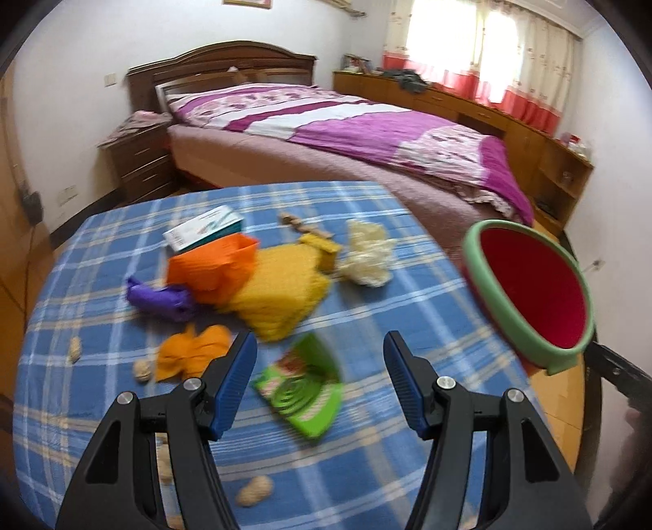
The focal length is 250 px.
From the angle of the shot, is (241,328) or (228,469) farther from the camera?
(241,328)

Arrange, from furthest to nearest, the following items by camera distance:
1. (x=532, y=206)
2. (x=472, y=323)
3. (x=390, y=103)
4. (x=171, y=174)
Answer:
(x=390, y=103) > (x=532, y=206) > (x=171, y=174) > (x=472, y=323)

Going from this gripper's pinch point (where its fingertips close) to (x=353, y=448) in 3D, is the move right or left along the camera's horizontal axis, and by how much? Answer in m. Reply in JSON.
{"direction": "right", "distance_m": 0.021}

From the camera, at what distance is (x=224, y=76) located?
1.488 m

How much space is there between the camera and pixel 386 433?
0.480 feet

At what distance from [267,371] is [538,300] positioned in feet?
1.504

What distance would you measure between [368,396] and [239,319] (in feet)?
0.409

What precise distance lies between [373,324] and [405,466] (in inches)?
4.93

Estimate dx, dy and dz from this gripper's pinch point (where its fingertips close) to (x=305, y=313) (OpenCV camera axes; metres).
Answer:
(-0.015, 0.002, 0.081)

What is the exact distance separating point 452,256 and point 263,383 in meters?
0.674

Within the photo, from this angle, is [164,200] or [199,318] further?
[164,200]

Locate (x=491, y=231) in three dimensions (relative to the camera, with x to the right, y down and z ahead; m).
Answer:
(0.262, -0.060, 0.324)

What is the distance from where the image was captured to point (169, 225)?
296 millimetres

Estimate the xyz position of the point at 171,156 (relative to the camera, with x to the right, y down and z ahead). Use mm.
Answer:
(-1008, -754, 1318)

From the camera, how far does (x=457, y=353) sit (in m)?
0.196

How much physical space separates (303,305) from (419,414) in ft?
0.428

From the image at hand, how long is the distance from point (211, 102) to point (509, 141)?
9.320ft

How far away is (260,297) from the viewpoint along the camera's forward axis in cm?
18.7

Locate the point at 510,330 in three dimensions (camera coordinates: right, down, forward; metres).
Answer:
(0.191, 0.062, 0.198)

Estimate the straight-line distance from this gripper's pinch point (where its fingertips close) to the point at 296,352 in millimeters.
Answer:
50

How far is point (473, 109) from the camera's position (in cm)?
198.8

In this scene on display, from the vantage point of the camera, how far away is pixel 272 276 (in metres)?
0.203

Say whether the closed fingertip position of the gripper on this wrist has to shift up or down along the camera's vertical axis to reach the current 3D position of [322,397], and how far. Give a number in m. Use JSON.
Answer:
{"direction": "down", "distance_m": 0.054}

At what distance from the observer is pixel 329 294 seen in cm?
23.7

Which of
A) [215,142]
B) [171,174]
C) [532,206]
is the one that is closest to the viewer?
[215,142]

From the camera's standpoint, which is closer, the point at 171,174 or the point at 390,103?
the point at 171,174

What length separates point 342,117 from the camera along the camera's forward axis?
46.22 inches
